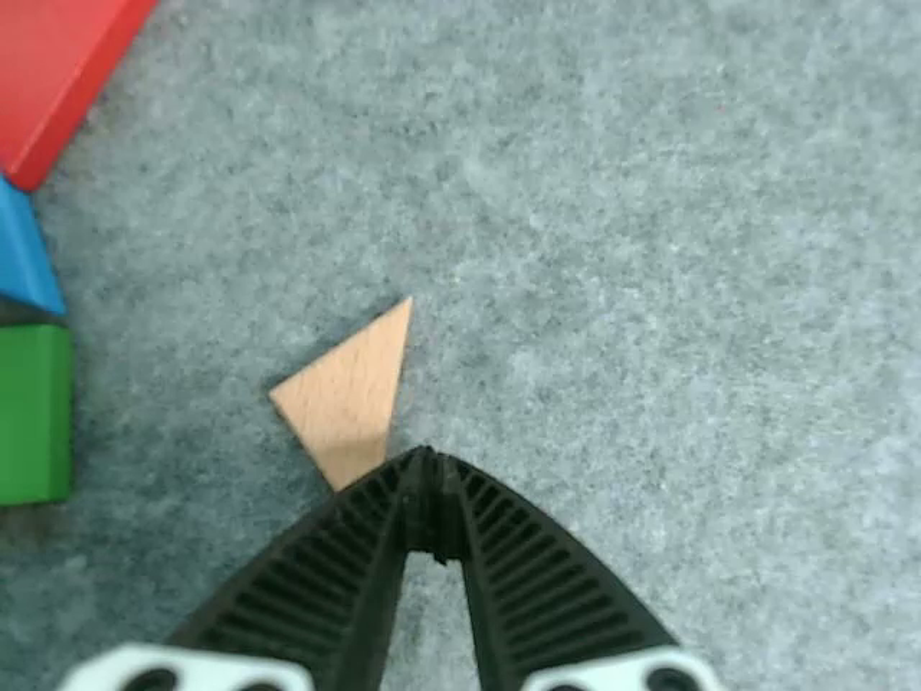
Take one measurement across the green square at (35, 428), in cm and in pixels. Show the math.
True size: about 3.4 cm
Endpoints: (35, 326), (35, 501)
Apparent size = 501 - 326 = 175 px
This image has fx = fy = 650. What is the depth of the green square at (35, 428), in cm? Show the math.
Depth = focal length * true size / apparent size = 650 * 3.4 / 175 = 12.6 cm
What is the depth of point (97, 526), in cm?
13.2
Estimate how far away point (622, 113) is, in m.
0.148
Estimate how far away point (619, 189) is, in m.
0.146
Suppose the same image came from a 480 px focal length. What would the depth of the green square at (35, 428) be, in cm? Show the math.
Depth = focal length * true size / apparent size = 480 * 3.4 / 175 = 9.3 cm
